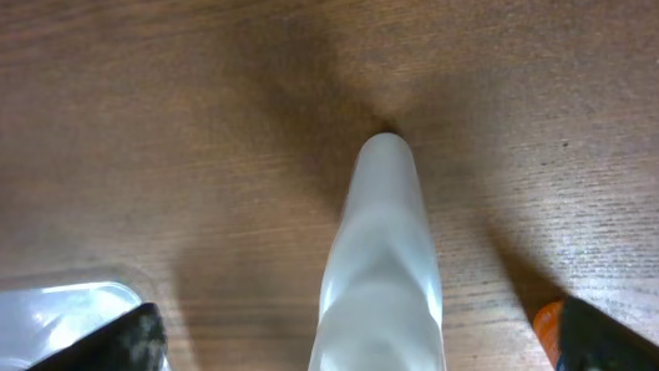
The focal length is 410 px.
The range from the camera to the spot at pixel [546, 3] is 16 centimetres.
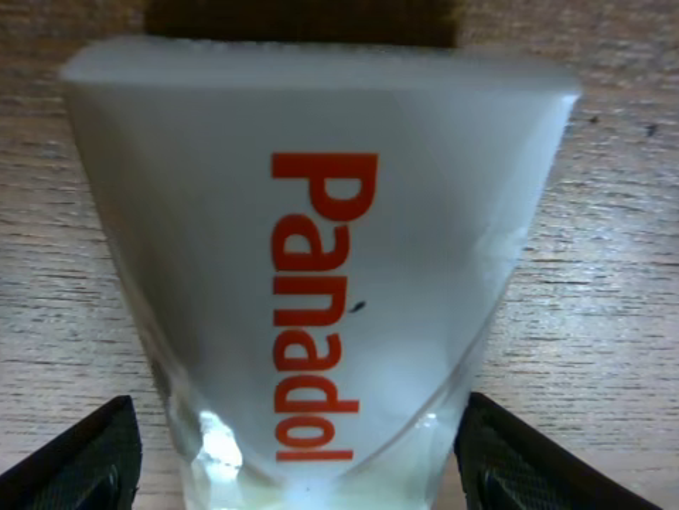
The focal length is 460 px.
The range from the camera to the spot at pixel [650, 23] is 7 centimetres.
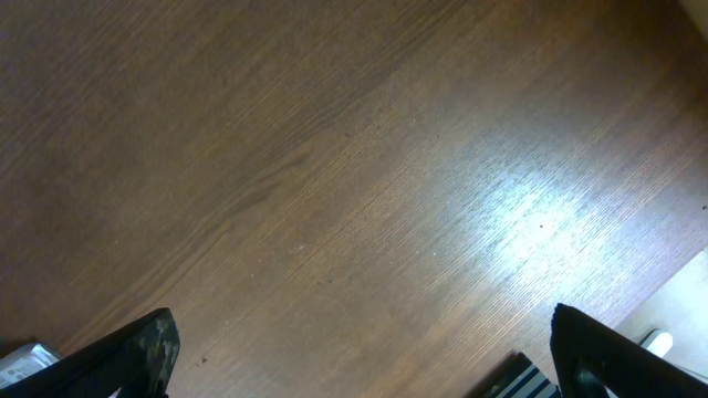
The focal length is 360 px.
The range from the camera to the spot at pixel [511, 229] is 37 centimetres.
